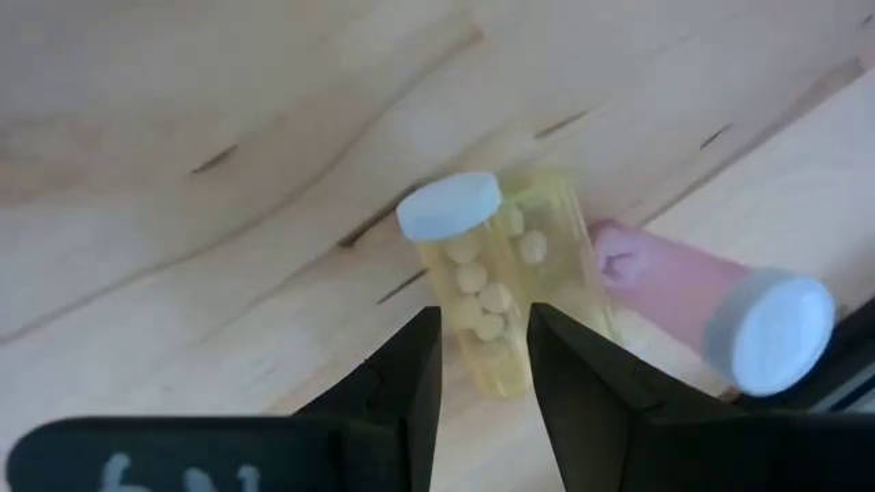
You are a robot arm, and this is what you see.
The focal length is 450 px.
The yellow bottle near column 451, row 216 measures 2.5cm across.
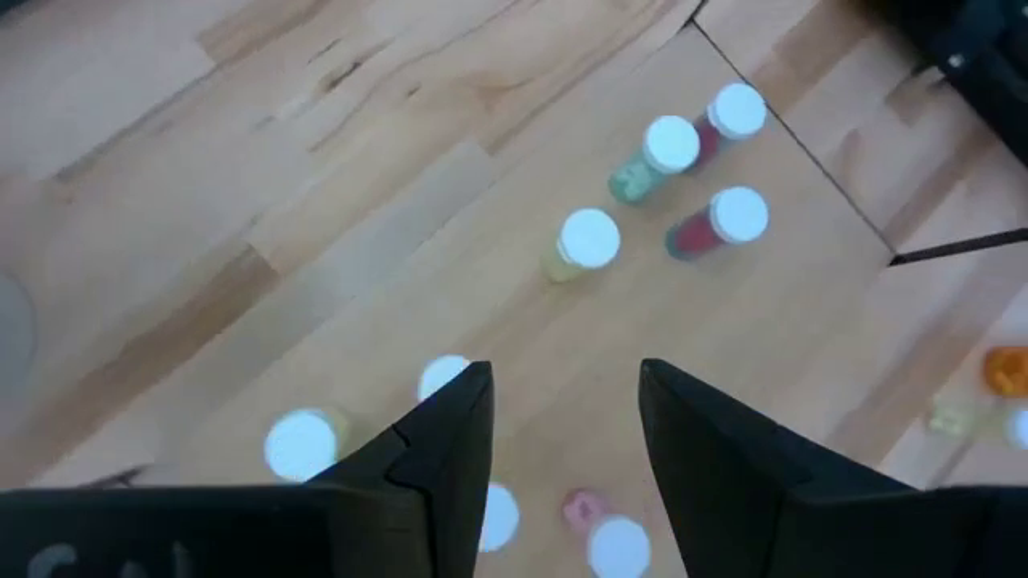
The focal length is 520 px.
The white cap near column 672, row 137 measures 2.7cm across.
